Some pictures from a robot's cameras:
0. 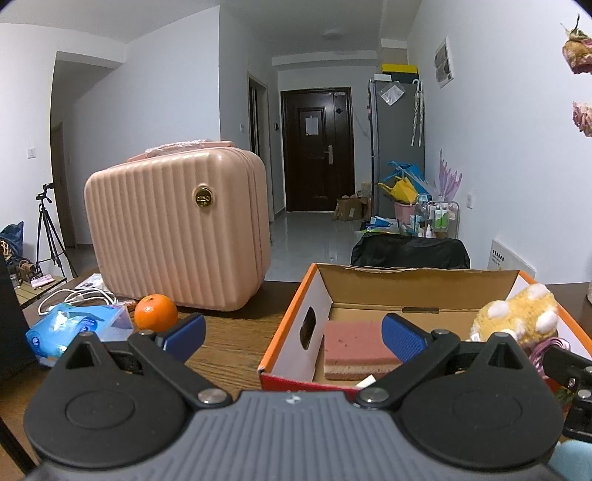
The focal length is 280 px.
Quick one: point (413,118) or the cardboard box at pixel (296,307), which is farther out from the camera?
Point (413,118)
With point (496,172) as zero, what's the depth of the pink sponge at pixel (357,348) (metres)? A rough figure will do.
-0.8 m
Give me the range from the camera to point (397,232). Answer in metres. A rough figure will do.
2.4 m
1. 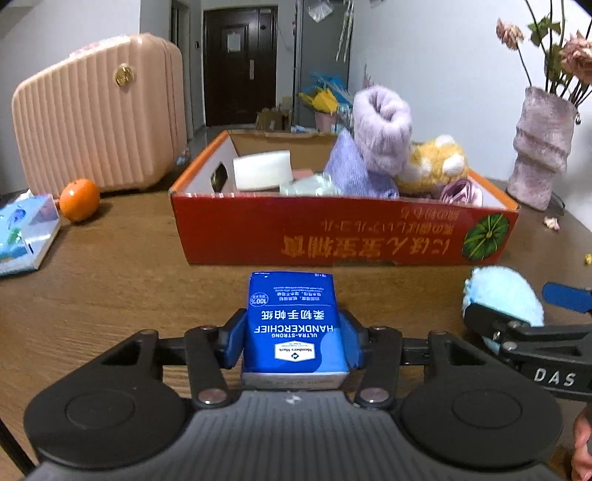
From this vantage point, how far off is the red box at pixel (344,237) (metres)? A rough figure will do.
0.2 m
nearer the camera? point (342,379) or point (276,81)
Point (342,379)
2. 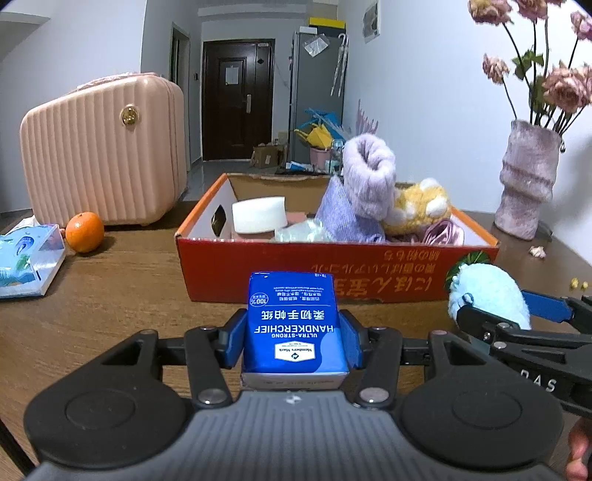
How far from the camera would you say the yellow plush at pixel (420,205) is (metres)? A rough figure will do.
0.3 m
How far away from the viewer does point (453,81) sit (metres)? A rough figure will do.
0.9 m
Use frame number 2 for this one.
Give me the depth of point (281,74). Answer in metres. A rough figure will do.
3.8 m
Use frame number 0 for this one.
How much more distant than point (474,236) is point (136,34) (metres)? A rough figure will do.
0.7 m
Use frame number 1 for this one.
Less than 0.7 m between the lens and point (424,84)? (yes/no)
No
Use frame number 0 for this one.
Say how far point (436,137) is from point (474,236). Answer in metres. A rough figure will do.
1.1 m
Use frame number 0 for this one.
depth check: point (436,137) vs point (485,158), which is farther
Point (436,137)
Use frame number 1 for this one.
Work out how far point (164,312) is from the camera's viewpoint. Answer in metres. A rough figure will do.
0.2 m
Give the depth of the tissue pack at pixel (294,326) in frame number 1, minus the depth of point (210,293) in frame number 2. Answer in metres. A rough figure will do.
-0.1 m
